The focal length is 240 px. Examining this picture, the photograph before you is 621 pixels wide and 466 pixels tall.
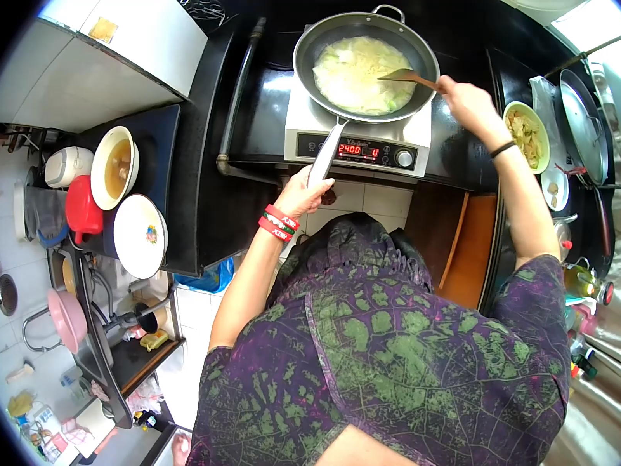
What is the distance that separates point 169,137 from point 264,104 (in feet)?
0.979

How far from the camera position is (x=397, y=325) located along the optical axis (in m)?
0.186

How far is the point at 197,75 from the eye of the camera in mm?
501

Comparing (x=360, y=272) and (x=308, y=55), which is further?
(x=308, y=55)

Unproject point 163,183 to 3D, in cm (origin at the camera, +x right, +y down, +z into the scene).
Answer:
(-36.0, -12.2, 49.6)

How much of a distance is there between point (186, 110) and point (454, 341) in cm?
71.0

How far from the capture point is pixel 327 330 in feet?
0.662

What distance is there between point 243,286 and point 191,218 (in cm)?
29.4

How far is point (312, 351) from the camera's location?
0.188 m

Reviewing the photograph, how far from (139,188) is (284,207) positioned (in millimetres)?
431

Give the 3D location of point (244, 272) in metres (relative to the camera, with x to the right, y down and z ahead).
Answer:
(-0.101, 0.060, 0.355)

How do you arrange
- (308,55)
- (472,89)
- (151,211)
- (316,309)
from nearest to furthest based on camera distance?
1. (316,309)
2. (472,89)
3. (308,55)
4. (151,211)

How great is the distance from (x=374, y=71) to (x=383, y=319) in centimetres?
56.5

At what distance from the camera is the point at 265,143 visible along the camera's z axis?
0.661 metres

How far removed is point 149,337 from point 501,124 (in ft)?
6.691

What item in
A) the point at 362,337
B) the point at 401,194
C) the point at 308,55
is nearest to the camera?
the point at 362,337

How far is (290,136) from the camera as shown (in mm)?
535

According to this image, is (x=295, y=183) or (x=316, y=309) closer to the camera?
(x=316, y=309)

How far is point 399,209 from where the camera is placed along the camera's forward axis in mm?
1285

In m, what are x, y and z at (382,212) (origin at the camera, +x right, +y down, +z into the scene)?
(0.406, -0.116, 1.305)

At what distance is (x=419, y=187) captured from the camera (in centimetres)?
113.6

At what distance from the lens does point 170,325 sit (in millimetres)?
1447
